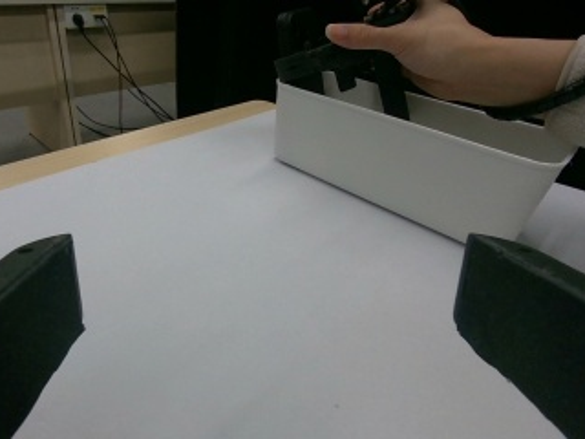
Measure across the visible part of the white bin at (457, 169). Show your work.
Real size ~ 25.7 cm
Edges: (277, 125), (544, 195)
Apparent size = sqrt((544 - 277)**2 + (195 - 125)**2) = 276 px
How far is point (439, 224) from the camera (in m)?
0.369
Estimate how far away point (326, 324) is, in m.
0.278
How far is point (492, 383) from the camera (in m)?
0.247
